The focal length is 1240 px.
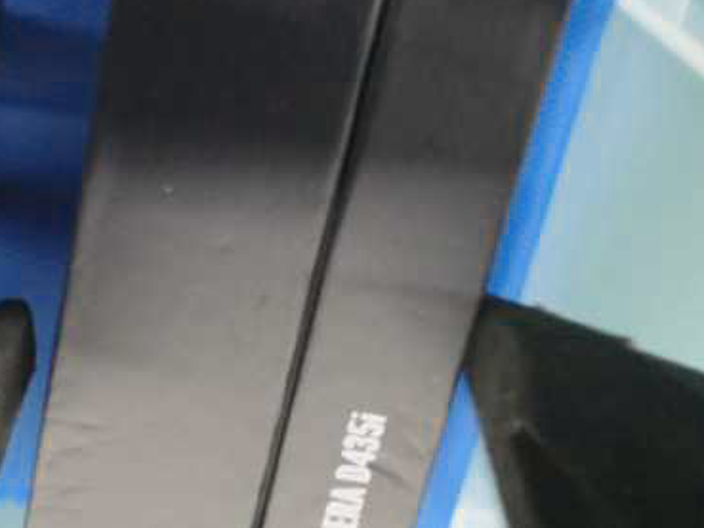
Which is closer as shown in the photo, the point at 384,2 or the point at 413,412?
the point at 384,2

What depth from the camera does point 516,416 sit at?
154 mm

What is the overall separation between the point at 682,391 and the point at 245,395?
61 millimetres

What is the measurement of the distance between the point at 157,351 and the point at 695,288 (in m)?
0.087

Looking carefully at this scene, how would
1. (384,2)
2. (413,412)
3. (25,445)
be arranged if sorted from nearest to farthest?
(384,2) < (413,412) < (25,445)

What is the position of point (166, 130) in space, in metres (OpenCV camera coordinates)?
(-0.022, -0.016, 0.146)

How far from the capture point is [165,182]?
14.9 cm

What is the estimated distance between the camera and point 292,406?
161 mm

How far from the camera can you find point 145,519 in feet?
0.543

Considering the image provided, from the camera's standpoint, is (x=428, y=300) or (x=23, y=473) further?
(x=23, y=473)

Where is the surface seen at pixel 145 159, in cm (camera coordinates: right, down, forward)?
(-2.5, -1.3, 14.8)

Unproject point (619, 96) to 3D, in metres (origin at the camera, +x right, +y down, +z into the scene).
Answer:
(0.049, -0.031, 0.231)

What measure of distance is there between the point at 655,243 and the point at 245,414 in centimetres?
8.5

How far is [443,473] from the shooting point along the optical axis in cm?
27.1

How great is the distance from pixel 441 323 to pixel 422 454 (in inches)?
0.76

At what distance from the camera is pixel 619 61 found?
23.3 cm

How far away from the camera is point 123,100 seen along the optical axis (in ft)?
0.475

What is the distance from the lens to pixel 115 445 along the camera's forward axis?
16.1cm

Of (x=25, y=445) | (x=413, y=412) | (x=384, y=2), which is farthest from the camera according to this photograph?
(x=25, y=445)

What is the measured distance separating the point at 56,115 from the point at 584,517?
137 millimetres

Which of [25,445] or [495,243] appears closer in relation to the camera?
[495,243]

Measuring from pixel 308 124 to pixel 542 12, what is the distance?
3.0 centimetres

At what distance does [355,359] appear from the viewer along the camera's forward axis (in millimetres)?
159
